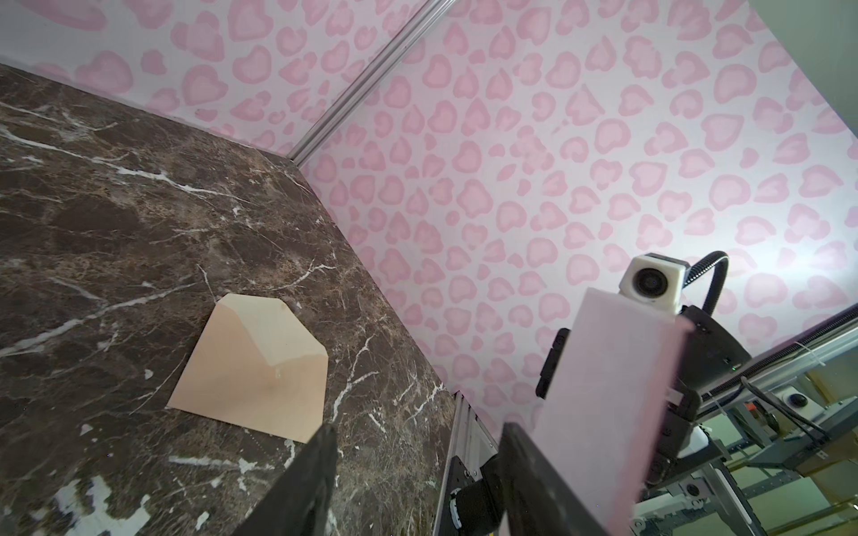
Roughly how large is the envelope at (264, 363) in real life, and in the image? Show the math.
Real span: about 15.5 cm
Edge pixels: (196, 345), (325, 380)
Span in the image = sqrt((325 - 196)^2 + (380 - 345)^2) = 134 px
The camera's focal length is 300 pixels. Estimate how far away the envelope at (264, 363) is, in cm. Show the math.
Depth = focal length * real span / span in the image = 300 * 15.5 / 134 = 34.7 cm
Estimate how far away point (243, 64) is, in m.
0.52
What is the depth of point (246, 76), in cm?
54.2
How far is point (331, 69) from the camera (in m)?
0.66
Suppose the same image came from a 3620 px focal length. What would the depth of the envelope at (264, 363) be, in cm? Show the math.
Depth = focal length * real span / span in the image = 3620 * 15.5 / 134 = 418.7 cm
